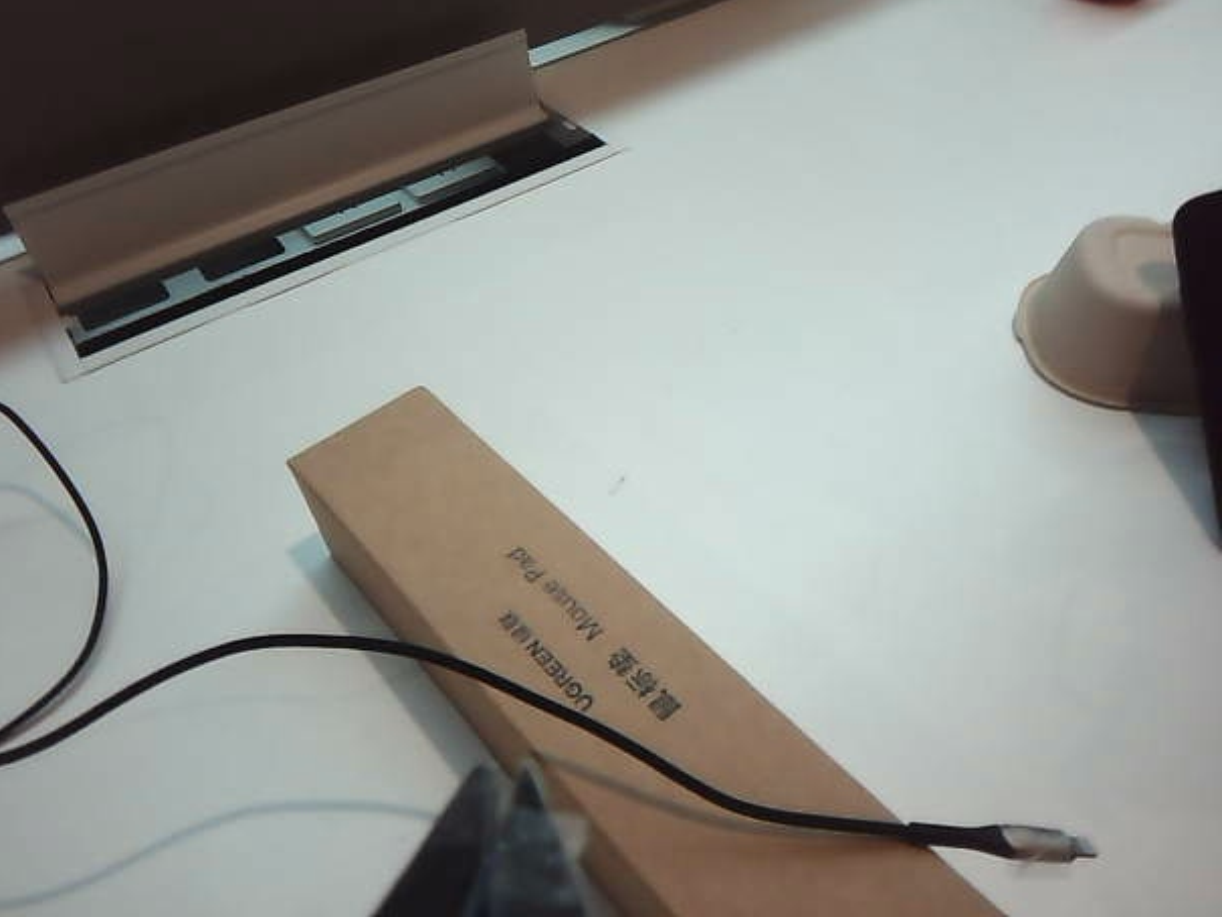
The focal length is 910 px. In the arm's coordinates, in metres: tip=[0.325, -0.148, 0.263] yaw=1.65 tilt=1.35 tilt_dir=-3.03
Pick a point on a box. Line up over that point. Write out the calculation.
Box: pixel (598, 657)
Spot straight below the gripper: below the picture
Error right in the picture ≈ -0.010 m
Error up in the picture ≈ 0.130 m
Picture right, in the arm's axes = (cos(yaw), sin(yaw)) = (cos(1.65), sin(1.65)) = (-0.079, 0.997)
Picture up, in the arm's axes = (-sin(yaw), cos(yaw)) = (-0.997, -0.079)
Move = error right × picture right + error up × picture up = -0.010 × (-0.079, 0.997) + 0.130 × (-0.997, -0.079) = (-0.129, -0.020) m
Goal = tip + move = (0.325, -0.148) + (-0.129, -0.020) = (0.196, -0.168) m
Length of the move = √((-0.129)² + (-0.020)²) = 0.131 m
Lined up before moving (within 0.02 m)? 0.131 ≥ 0.02, so no
